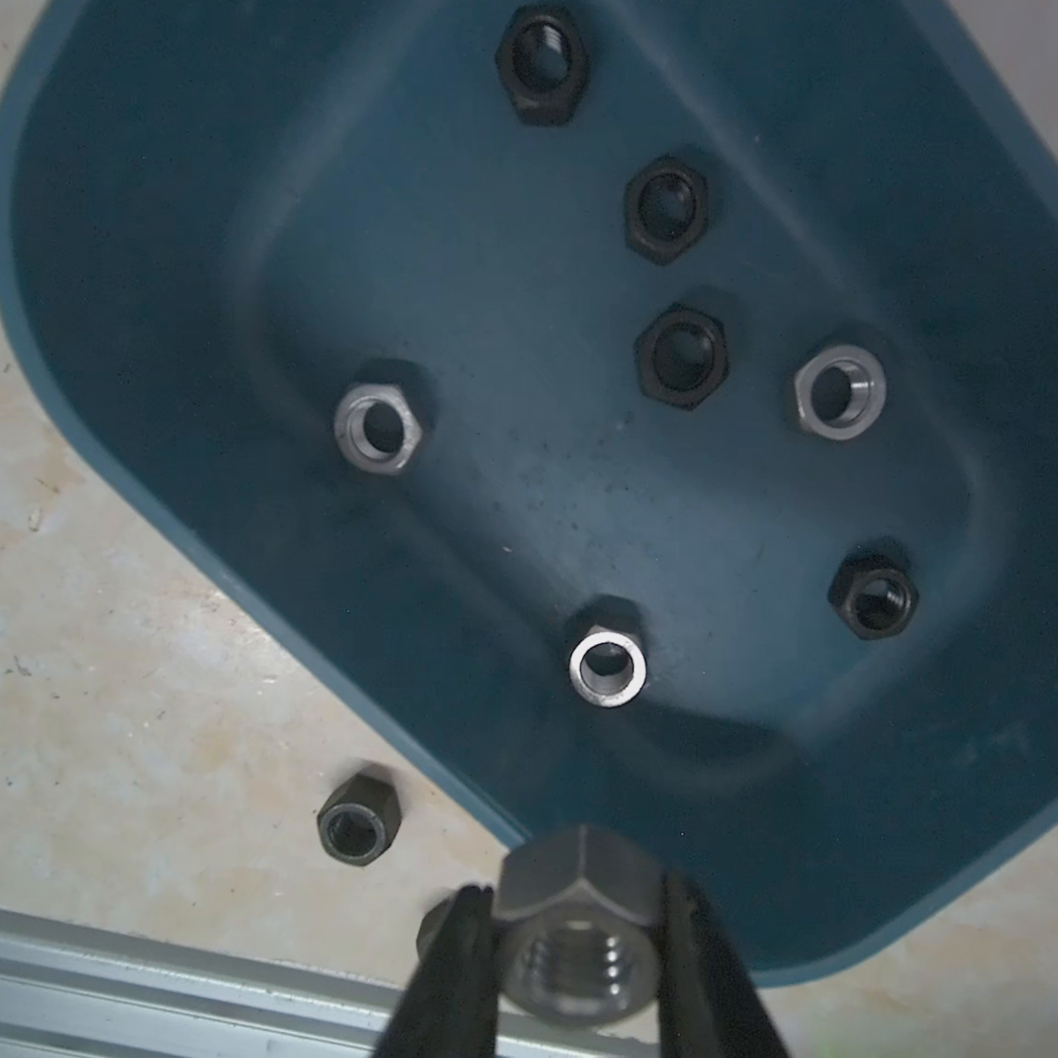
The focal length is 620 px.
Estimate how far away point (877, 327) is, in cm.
17.8
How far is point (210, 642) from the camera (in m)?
0.21
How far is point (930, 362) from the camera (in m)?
0.18
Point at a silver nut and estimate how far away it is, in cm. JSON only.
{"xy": [574, 954], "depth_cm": 9.4}
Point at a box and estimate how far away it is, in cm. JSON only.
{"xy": [1050, 431], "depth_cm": 15.1}
